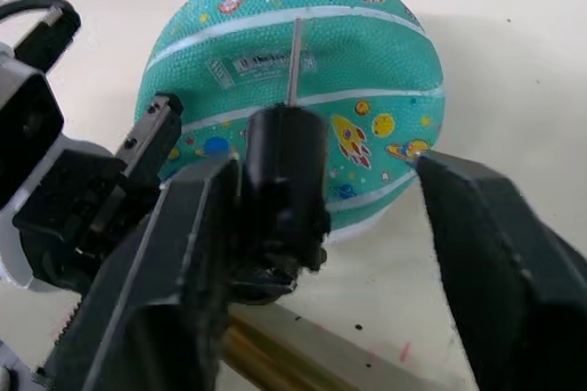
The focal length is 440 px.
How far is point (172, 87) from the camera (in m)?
0.234
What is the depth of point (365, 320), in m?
0.259
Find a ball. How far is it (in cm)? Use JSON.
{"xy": [369, 78], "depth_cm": 21.9}
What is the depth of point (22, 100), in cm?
13.8
